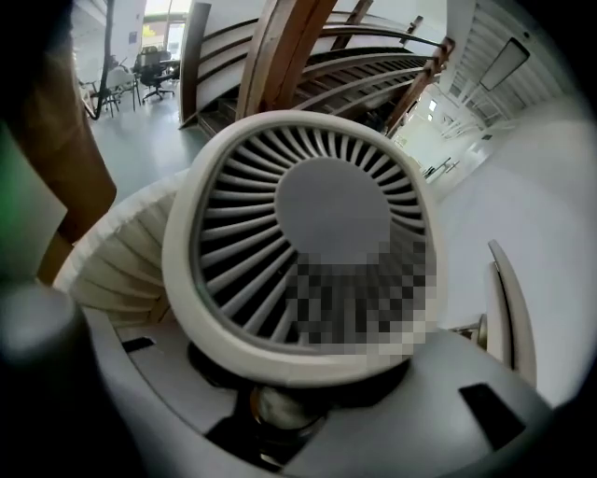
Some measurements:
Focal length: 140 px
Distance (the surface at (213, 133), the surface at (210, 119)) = 331 millimetres
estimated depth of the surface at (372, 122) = 1128 millimetres
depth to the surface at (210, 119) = 1108 millimetres
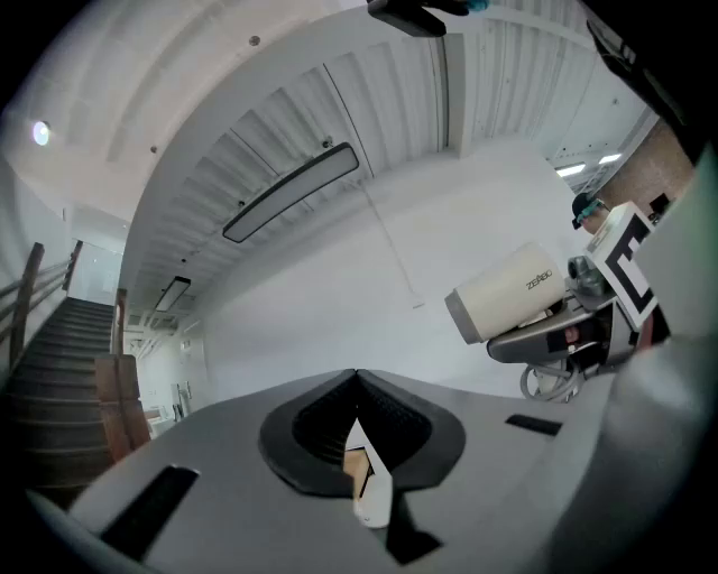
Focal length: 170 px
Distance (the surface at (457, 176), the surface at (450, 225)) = 520 millimetres
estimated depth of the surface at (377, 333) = 1147 millimetres
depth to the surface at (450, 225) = 1122 millimetres
